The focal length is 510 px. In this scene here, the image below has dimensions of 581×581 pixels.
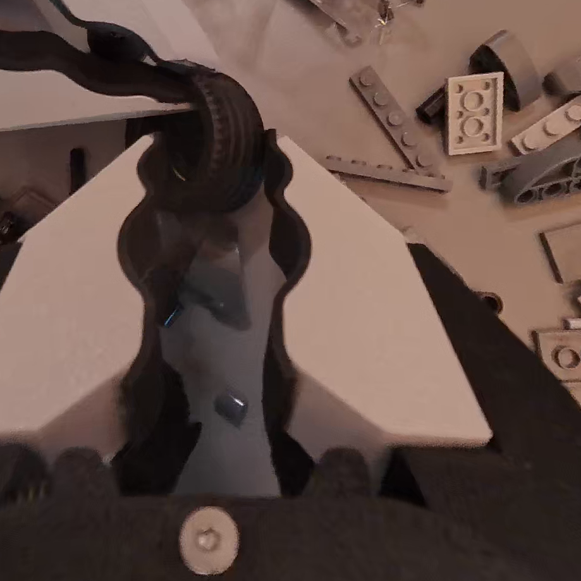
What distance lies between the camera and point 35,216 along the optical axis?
161mm

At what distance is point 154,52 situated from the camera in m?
0.114

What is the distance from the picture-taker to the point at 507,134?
0.168m

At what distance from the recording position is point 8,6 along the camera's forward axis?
12.3cm

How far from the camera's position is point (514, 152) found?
16.9 cm

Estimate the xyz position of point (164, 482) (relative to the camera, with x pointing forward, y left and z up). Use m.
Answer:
(0.169, 0.041, -0.057)

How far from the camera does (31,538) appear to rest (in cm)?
5.2

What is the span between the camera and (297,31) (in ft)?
0.543

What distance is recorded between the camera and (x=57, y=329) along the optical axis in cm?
7.4

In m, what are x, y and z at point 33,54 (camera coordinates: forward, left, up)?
(0.102, 0.060, 0.055)

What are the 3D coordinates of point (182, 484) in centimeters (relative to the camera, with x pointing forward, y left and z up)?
(17.0, 3.5, -5.8)

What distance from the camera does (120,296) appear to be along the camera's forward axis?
0.080 m
